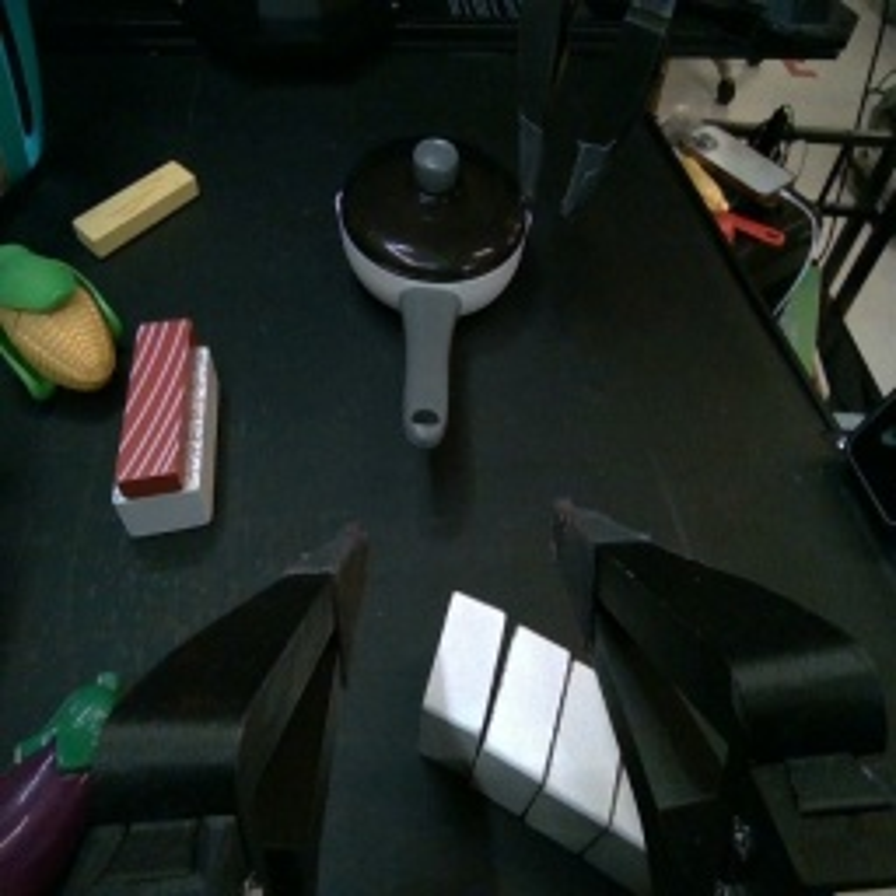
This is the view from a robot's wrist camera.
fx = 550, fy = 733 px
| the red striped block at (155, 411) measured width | 2.6 cm |
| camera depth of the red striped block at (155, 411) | 23.5 cm |
